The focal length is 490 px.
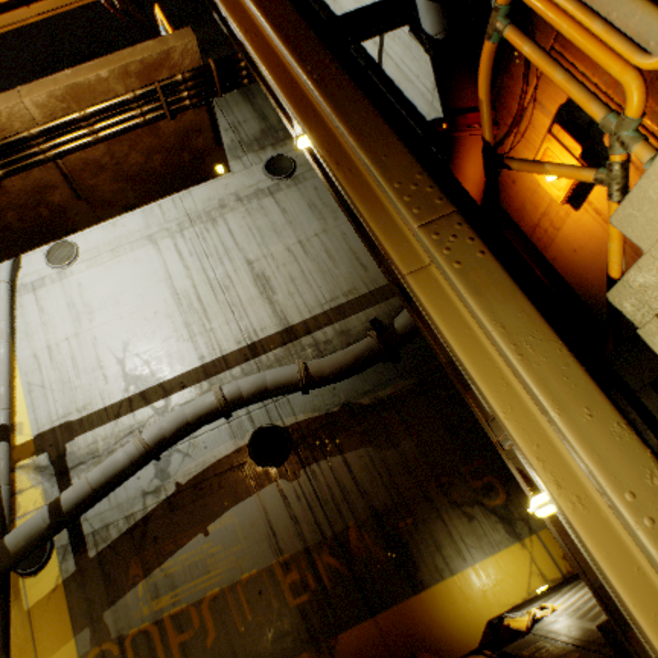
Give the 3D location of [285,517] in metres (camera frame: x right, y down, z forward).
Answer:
(-0.81, 3.35, 8.49)

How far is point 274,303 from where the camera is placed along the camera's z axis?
34.5ft

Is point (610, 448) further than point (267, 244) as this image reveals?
No

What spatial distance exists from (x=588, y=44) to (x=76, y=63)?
1637cm

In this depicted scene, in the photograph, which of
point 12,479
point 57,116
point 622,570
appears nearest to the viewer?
point 622,570

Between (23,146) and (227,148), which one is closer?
(23,146)

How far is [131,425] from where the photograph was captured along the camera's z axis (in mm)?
9259

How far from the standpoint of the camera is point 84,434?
9177 mm

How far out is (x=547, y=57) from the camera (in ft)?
8.94

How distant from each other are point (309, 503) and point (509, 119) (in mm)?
6602

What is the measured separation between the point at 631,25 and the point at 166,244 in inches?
439

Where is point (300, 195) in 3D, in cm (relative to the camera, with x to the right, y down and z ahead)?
(-74, -320, 1190)

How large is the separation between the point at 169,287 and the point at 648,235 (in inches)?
385

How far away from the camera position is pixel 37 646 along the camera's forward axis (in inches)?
296

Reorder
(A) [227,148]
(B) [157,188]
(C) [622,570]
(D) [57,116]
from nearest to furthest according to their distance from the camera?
(C) [622,570]
(D) [57,116]
(B) [157,188]
(A) [227,148]

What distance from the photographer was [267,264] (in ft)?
36.0

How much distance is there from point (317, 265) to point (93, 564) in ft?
24.1

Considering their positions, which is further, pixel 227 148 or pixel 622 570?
pixel 227 148

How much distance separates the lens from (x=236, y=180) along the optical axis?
12163 millimetres

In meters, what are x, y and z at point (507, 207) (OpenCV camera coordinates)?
(2.25, -1.53, 6.53)

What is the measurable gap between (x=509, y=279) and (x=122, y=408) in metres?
8.82

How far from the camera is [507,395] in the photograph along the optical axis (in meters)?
2.60

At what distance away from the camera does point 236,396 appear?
8278 millimetres
